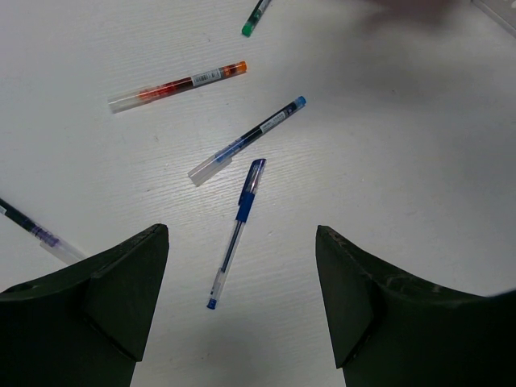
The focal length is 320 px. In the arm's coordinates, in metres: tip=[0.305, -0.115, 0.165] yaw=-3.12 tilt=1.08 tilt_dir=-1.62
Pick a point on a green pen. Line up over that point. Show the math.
Green pen: pixel (255, 18)
Spot straight below the gripper: (228, 244)
Error right in the picture ≈ 0.024 m
Error up in the picture ≈ 0.236 m
Picture right, in the arm's axes = (cos(yaw), sin(yaw)) = (cos(-3.12), sin(-3.12)) = (-1.000, -0.022)
Picture up, in the arm's axes = (-sin(yaw), cos(yaw)) = (0.022, -1.000)
Move = error right * picture right + error up * picture up = 0.024 * (-1.000, -0.022) + 0.236 * (0.022, -1.000) = (-0.019, -0.237) m
Goal = tip + move = (0.305, -0.115) + (-0.019, -0.237) = (0.286, -0.352) m
Distance to move = sqrt((-0.019)^2 + (-0.237)^2) = 0.238 m
Lined up before moving (within 0.02 m)? 0.238 >= 0.02, so no
